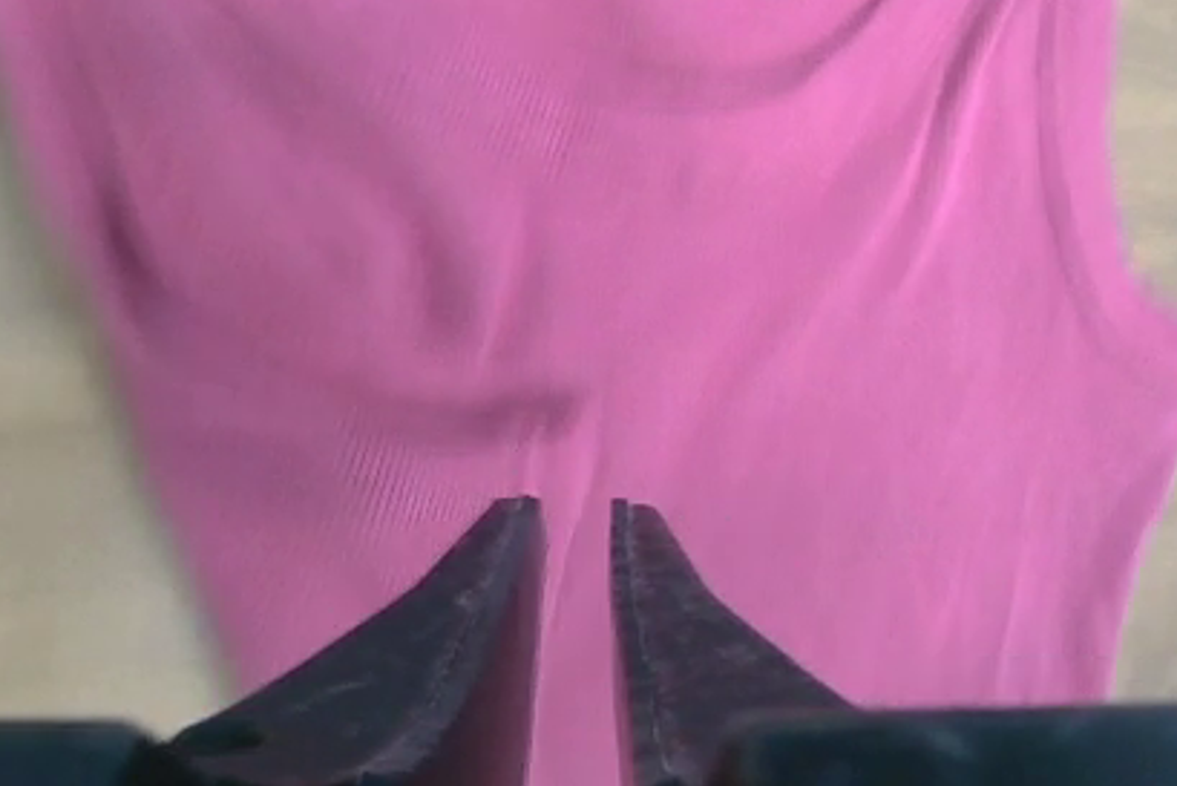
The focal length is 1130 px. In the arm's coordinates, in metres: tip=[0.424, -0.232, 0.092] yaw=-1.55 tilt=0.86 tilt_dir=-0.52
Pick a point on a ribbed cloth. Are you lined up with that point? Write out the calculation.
Ribbed cloth: pixel (484, 154)
Where the gripper would land if it went straight down: (381, 425)
Error right in the image ≈ 0.021 m
Error up in the image ≈ 0.051 m
Image right, in the arm's axes = (cos(yaw), sin(yaw)) = (cos(-1.55), sin(-1.55)) = (0.021, -1.000)
Image up, in the arm's axes = (-sin(yaw), cos(yaw)) = (1.000, 0.021)
Move = error right × image right + error up × image up = 0.021 × (0.021, -1.000) + 0.051 × (1.000, 0.021) = (0.051, -0.020) m
Target = tip + move = (0.424, -0.232) + (0.051, -0.020) = (0.475, -0.252) m
Length of the move = √(0.051² + (-0.020)²) = 0.055 m
Lined up (within 0.02 m)? 0.055 ≥ 0.02, so no
